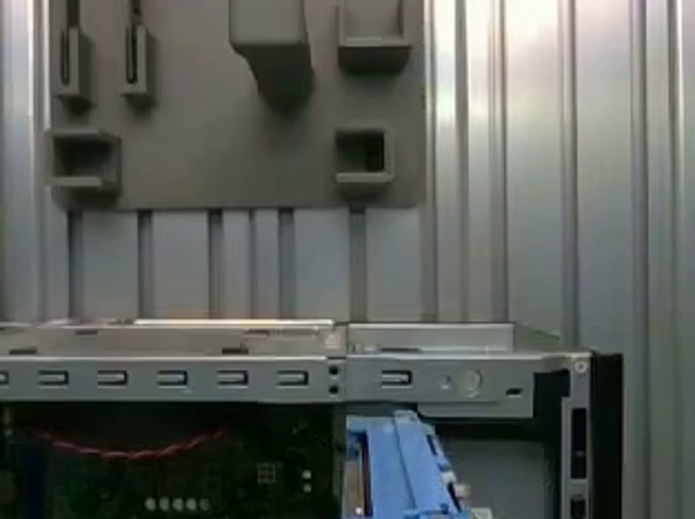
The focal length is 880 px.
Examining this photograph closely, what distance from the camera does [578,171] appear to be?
1.619ft

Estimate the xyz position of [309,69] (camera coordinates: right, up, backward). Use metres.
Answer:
(-0.019, 0.094, -0.436)

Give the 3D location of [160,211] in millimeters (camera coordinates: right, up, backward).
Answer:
(-104, 27, -492)

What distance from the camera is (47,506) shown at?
476 mm

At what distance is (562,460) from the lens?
0.325 meters

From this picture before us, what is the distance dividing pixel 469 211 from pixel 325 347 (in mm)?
163

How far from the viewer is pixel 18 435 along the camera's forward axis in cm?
47.5

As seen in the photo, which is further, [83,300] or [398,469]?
[83,300]

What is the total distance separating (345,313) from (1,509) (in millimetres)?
216

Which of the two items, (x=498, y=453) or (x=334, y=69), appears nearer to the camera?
(x=498, y=453)

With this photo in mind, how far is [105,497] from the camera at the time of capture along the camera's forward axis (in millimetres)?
475

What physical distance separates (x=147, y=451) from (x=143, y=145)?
0.168 meters

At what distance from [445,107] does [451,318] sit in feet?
0.388

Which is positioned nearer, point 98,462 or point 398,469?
point 398,469

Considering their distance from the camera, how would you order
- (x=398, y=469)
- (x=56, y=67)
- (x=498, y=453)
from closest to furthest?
(x=398, y=469), (x=498, y=453), (x=56, y=67)

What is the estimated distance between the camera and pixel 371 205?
0.488 m

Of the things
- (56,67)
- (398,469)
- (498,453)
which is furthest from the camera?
(56,67)

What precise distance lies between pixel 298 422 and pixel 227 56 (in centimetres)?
20.5

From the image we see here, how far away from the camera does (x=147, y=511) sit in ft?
1.562

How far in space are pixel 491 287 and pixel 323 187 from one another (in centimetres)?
11.0

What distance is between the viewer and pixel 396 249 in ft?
1.619

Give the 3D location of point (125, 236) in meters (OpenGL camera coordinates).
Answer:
(-0.125, 0.013, -0.494)

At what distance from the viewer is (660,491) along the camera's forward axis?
493 mm
